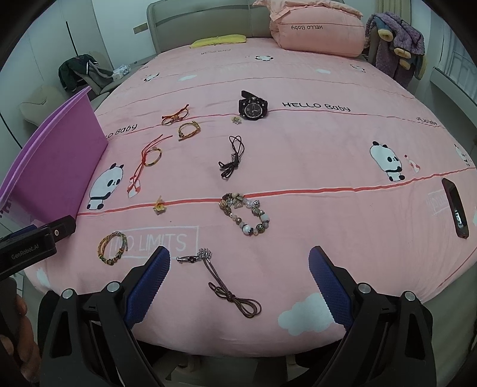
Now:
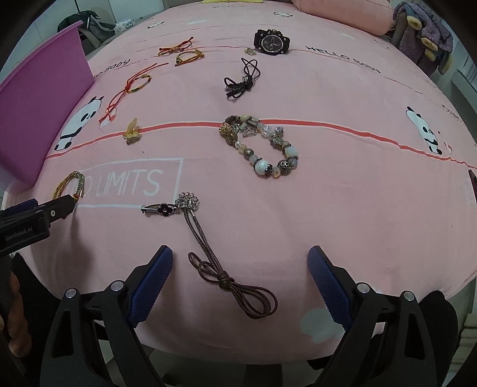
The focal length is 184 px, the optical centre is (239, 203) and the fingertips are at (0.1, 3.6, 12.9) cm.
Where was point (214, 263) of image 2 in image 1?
[223, 287]
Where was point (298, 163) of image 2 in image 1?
[269, 224]
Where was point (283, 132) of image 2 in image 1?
[259, 203]
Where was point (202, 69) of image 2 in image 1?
[201, 146]
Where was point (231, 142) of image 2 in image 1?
[227, 213]
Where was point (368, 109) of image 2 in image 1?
[328, 163]
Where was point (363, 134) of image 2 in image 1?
[319, 190]
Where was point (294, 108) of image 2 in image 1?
[268, 180]
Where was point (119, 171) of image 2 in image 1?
[155, 234]
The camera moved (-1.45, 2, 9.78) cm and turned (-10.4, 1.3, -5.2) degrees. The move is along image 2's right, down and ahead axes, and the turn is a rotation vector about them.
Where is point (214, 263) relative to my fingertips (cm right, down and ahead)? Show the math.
Match in image 1: (223, 287)
Lens distortion: too large to triangulate
Depth by eye ≈ 11.8 cm
Right of the camera ≈ -1.7 cm
Down from the camera ≈ 4.1 cm
Offset = (right, down, depth) - fingertips = (-1.7, 4.1, 11.8) - (0.1, 3.6, 12.9) = (-1.8, 0.5, -1.1) cm
Between the fingers? yes
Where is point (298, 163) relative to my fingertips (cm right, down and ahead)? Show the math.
Match in image 1: (269, 224)
Lens distortion: small
With the camera's turn undone = (269, 224) rotated by (10.4, -1.3, 5.2) degrees = (264, 193)
Disparity in x = 264 - 298 = -34 px
Pixels from centre = 264 - 239 = 25 px
Depth = (focal length · move right - pixels from centre · move ahead) / disparity = (184 · (-1.45) - 25 · 9.78) / (-34) = (-266.8 - 244.5) / (-34) = -511.3 / (-34) = 15.0 cm
Right of the camera ≈ 5.1 cm
Down from the camera ≈ -3.4 cm
Offset = (right, down, depth) - fingertips = (5.1, -3.4, 15.0) - (0.1, 3.6, 12.9) = (5.0, -7.0, 2.1) cm
Between the fingers? no
